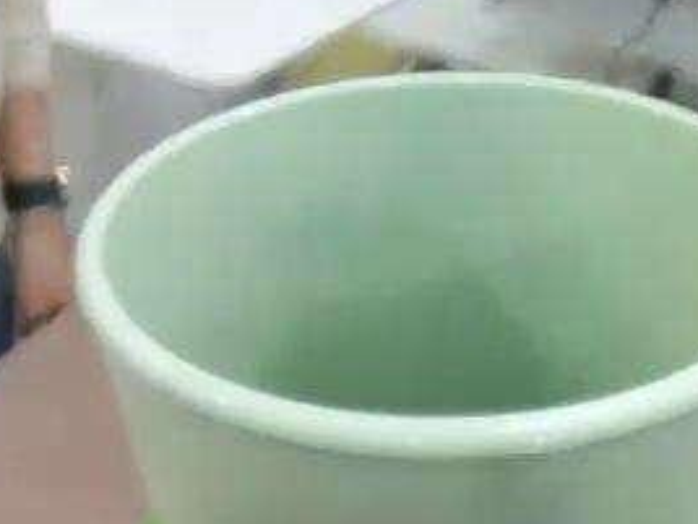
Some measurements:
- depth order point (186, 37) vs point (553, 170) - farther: point (186, 37)
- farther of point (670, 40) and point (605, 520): point (670, 40)
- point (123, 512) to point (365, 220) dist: 44.3 cm
